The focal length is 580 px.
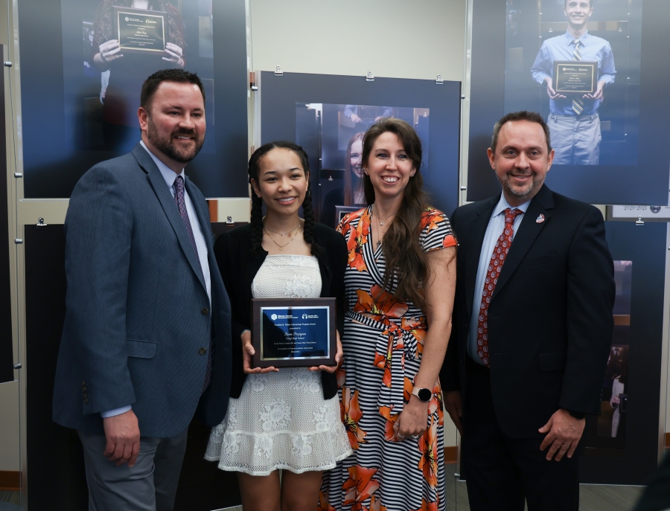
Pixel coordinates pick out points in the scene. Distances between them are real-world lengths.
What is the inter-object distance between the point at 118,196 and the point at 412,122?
5.25 ft

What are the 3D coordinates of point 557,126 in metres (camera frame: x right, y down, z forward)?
(1.12, -0.65, 2.91)

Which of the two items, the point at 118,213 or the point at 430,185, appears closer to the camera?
the point at 118,213

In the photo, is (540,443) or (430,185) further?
(430,185)

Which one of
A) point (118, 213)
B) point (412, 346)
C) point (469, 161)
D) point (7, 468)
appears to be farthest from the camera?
point (7, 468)

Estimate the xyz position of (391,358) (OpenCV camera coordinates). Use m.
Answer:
(0.23, 0.41, 2.29)

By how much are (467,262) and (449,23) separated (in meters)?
2.33

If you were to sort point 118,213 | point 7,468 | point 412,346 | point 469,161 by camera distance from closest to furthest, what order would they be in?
point 118,213, point 412,346, point 469,161, point 7,468

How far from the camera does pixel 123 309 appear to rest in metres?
1.82

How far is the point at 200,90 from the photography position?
2.15 metres

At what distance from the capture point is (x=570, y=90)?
9.46 ft

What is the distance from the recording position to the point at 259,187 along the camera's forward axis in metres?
2.27

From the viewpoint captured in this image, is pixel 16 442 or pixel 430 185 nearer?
pixel 430 185

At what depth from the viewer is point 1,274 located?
102 inches

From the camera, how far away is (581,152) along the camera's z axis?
2.93 meters

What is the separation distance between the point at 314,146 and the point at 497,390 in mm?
1412

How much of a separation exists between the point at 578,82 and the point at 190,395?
2353mm

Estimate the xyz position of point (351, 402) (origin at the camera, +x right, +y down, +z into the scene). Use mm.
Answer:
(69, 601, 2369)

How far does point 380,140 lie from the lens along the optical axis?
2402 mm

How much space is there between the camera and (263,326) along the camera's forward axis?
210cm

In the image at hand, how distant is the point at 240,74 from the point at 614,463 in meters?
2.84

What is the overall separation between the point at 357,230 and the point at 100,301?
1.09 meters

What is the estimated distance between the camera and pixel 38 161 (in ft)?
7.85
